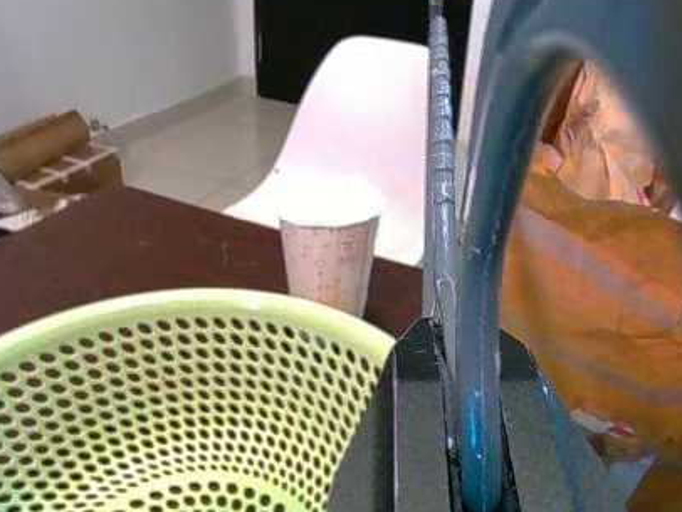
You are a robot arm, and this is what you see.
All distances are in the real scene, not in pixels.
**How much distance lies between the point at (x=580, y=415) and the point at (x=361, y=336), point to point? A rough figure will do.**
roughly 158 mm

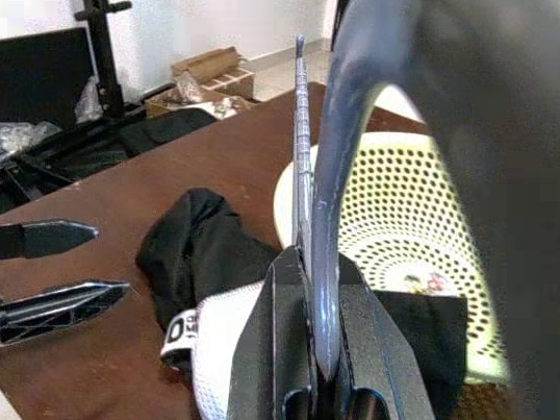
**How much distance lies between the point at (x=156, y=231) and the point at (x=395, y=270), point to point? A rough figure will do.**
roughly 244 mm

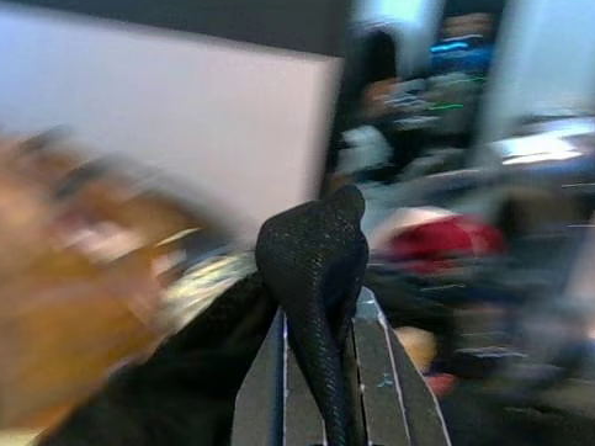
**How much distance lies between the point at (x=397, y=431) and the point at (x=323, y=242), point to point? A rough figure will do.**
roughly 35 mm

